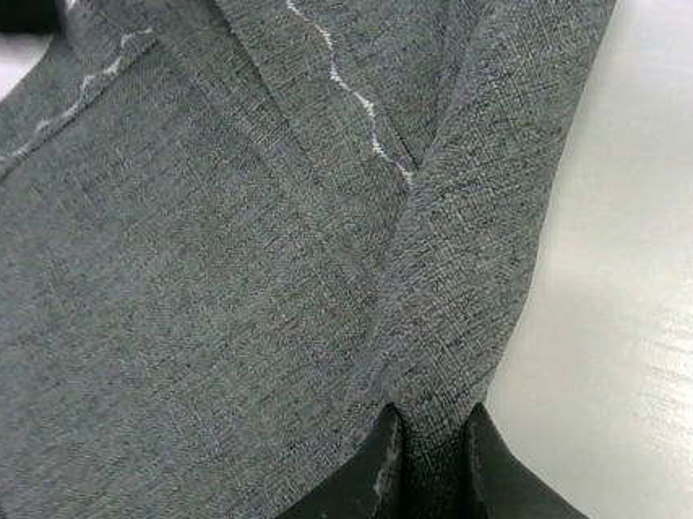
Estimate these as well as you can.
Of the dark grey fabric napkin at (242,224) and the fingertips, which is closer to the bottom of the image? The fingertips.
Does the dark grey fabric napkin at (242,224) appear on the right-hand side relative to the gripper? No.
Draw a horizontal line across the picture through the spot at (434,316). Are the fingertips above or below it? Below.
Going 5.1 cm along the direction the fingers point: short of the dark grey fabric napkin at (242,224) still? Yes.
